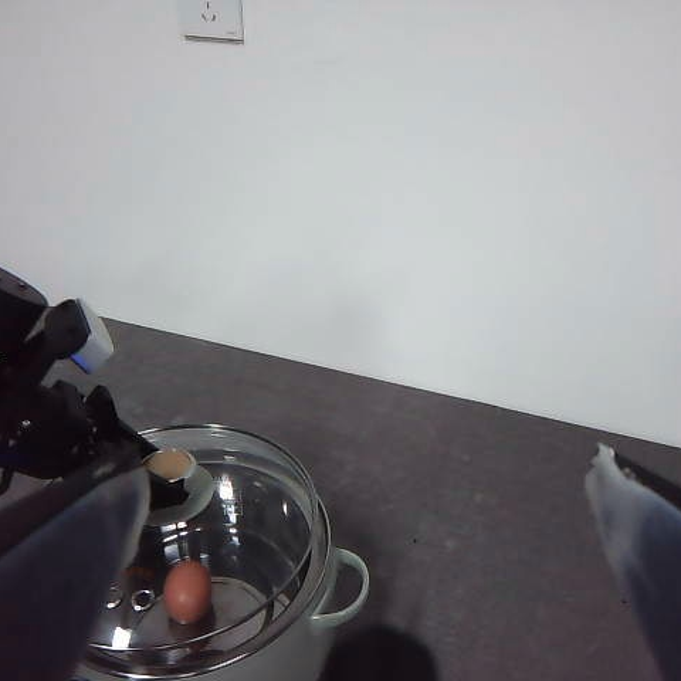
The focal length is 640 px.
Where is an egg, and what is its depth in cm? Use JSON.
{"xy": [186, 588], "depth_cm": 52.8}
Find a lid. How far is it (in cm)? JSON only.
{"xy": [250, 535], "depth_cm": 61.8}
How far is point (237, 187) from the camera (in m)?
0.90
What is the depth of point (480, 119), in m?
0.76
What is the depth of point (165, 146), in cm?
90.7
